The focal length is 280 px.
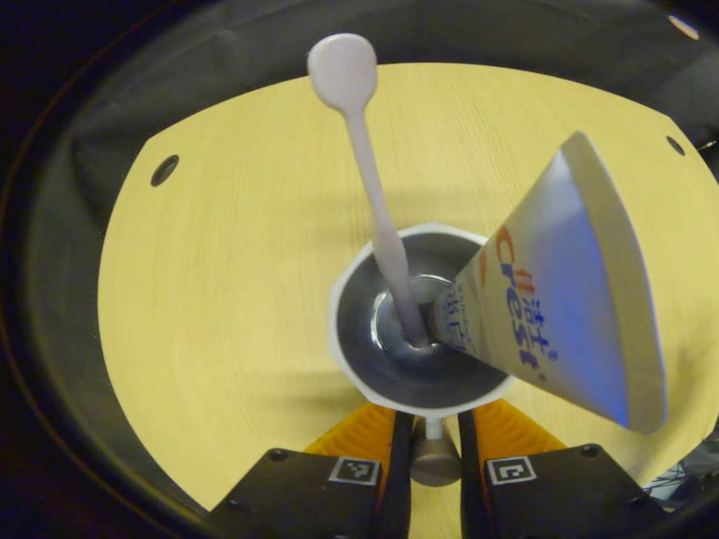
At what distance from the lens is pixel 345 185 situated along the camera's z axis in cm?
24.7

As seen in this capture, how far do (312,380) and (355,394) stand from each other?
3.8 centimetres

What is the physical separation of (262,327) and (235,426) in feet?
0.424

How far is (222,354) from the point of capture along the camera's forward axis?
0.228m

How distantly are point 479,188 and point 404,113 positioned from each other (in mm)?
140

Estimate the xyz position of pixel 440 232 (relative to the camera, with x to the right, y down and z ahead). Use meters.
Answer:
(0.035, -0.019, 0.113)

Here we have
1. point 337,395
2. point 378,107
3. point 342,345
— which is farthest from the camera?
point 378,107

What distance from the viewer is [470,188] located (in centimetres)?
22.7

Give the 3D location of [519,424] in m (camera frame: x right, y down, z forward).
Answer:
(0.061, 0.075, 0.079)

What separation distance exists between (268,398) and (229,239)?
0.576ft

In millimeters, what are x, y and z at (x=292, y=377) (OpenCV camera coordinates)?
(-63, 104, 212)

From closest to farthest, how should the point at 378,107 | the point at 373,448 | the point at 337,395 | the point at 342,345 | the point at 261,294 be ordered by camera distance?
the point at 373,448 < the point at 342,345 < the point at 337,395 < the point at 261,294 < the point at 378,107

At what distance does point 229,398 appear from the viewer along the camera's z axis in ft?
0.712

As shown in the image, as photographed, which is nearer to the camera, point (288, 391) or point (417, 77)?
point (288, 391)

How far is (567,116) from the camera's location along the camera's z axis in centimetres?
23.0

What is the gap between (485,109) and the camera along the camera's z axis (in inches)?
9.79

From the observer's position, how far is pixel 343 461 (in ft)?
0.226

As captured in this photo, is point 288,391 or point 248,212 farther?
point 248,212

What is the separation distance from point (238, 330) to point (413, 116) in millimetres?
313

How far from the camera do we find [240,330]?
0.230m

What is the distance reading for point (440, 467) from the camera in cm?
7.0

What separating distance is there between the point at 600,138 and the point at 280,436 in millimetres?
561
